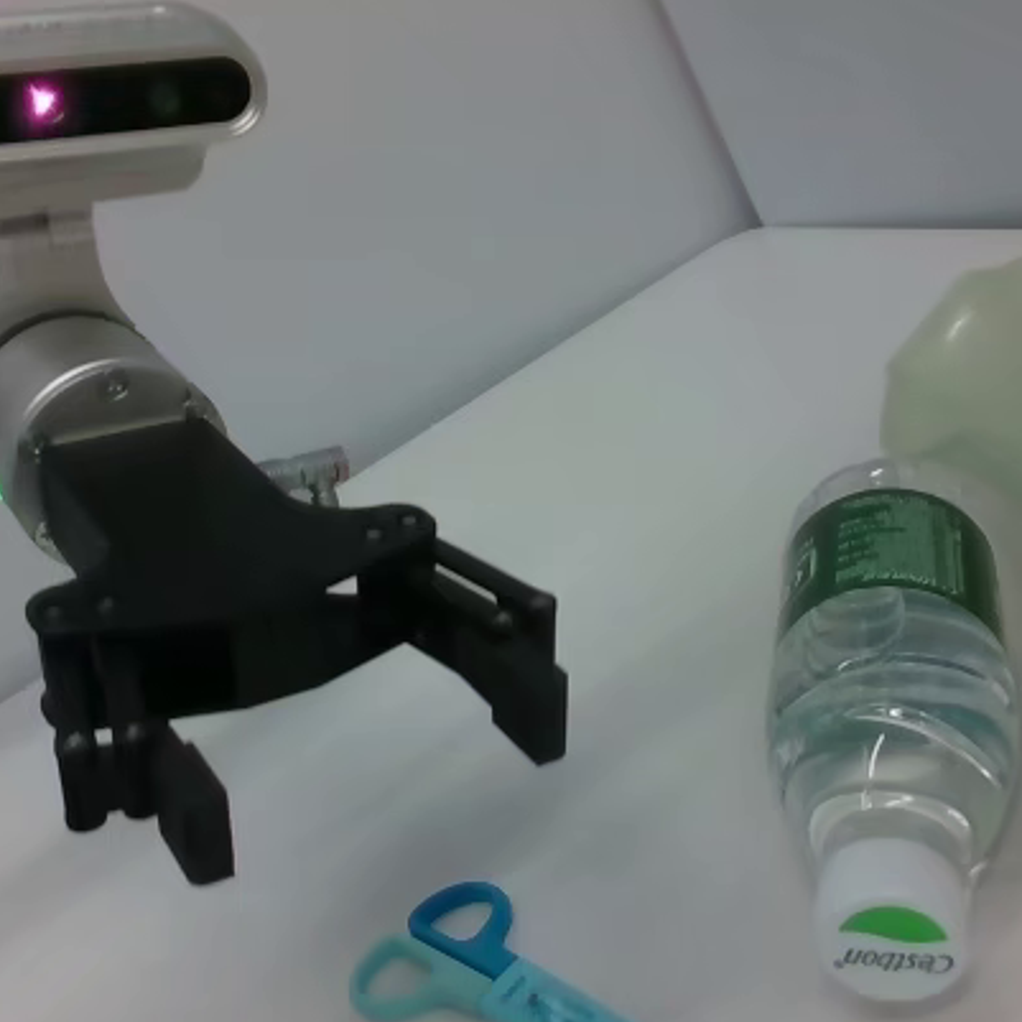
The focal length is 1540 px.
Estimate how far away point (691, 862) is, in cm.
42.6
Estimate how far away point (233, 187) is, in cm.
82.0
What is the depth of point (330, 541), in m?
0.329
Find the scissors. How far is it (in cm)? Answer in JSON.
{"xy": [475, 977], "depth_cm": 41.5}
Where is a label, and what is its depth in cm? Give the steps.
Pixel: (875, 539)
Edges: (784, 560), (993, 565)
Apparent size = √((993 − 784)² + (565 − 560)²) = 209 px
Physical size ≈ 5.5 cm
Distance = focal length × physical size / apparent size = 1540 × 5.5 / 209 = 40.5 cm
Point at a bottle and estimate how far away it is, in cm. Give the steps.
Pixel: (893, 725)
Edges: (768, 730), (1018, 730)
Apparent size = 1018 − 768 = 250 px
Physical size ≈ 5.7 cm
Distance = focal length × physical size / apparent size = 1540 × 5.7 / 250 = 35.1 cm
